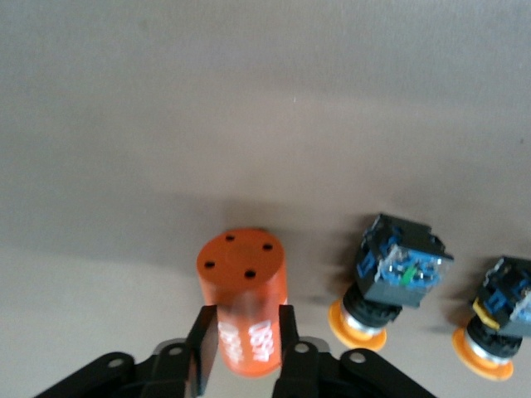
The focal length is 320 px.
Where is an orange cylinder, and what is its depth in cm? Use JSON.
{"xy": [241, 266], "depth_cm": 15.5}
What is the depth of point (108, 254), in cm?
19.1
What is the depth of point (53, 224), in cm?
17.8
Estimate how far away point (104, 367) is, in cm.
10.5
